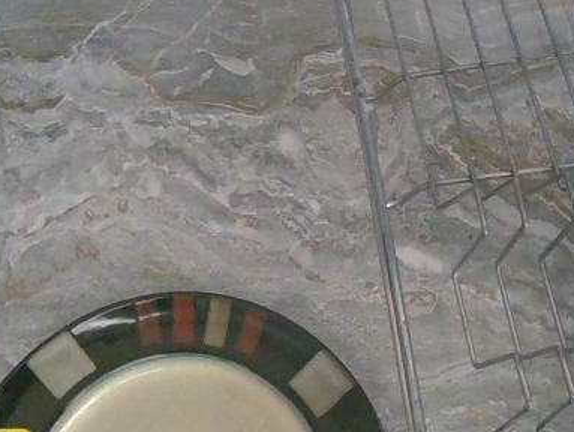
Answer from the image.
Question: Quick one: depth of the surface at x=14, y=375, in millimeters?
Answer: 311 millimeters

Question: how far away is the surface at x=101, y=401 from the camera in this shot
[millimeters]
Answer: 319 millimeters

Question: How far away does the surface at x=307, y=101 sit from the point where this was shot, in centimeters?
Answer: 39.6 centimeters

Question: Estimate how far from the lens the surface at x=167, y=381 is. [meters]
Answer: 0.322 meters

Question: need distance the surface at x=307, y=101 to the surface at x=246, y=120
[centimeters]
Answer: 4.3 centimeters

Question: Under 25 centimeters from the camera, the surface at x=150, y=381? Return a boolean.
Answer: False

